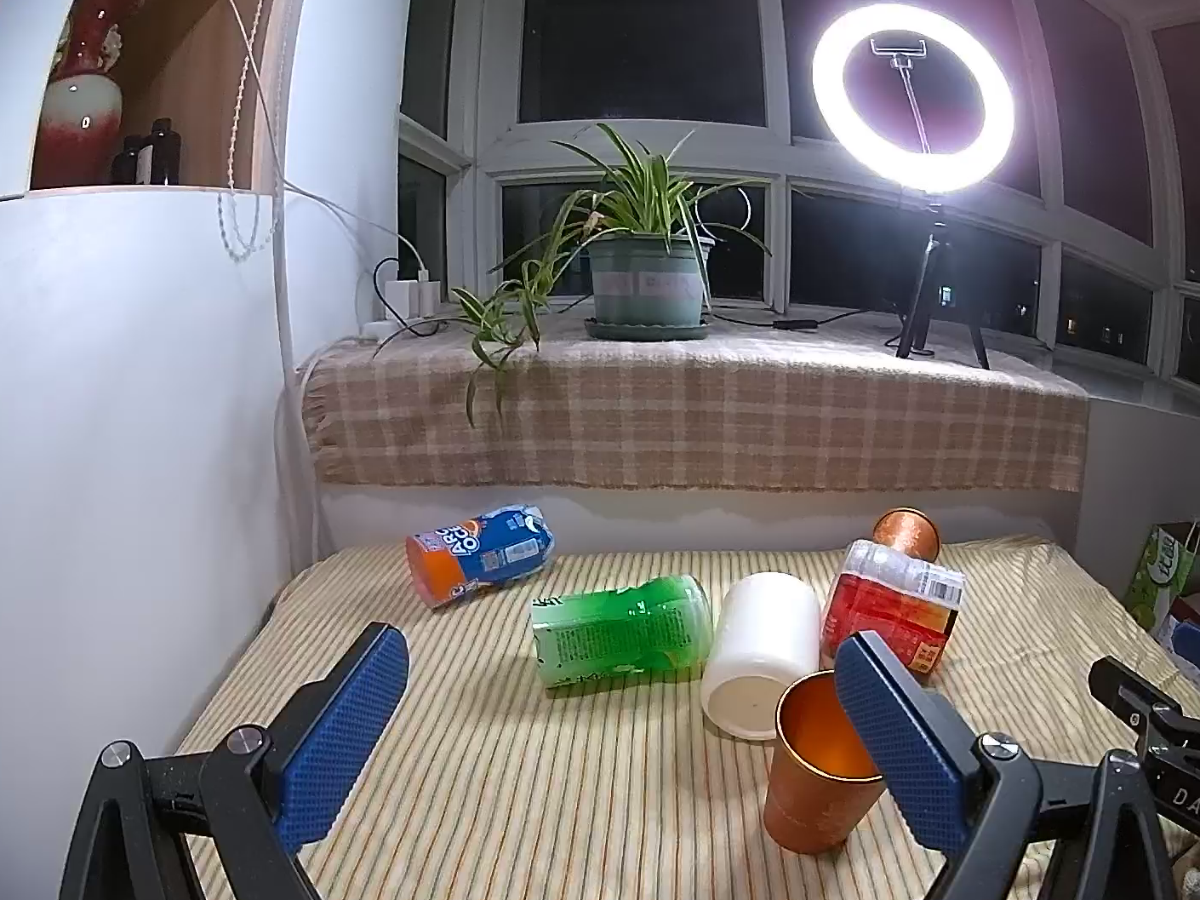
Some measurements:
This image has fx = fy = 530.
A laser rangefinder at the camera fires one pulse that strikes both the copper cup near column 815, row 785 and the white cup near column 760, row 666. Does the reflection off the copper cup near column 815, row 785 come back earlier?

yes

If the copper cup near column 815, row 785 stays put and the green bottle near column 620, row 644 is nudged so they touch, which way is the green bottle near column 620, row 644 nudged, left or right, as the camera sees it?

right

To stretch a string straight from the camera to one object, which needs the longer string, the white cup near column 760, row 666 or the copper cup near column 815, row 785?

the white cup

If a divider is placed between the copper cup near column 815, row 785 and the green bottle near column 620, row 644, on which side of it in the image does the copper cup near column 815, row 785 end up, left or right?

right

